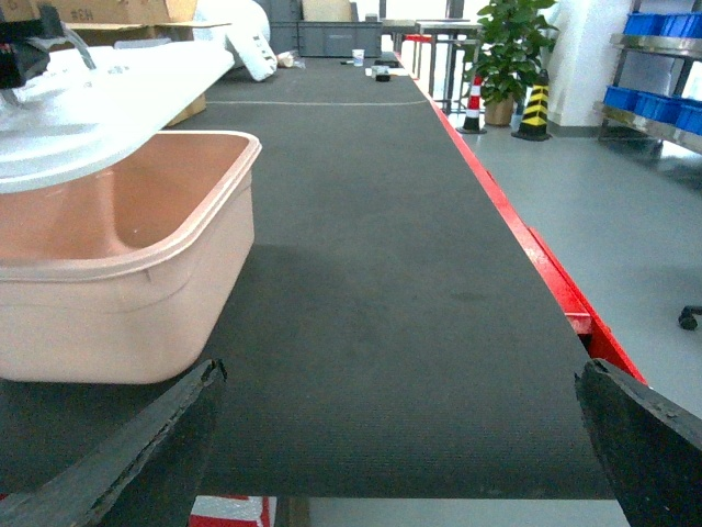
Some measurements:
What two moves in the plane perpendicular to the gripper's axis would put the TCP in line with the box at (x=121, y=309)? 7.1 inches to the left; 4.2 inches down
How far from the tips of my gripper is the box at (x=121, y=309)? about 10.8 inches
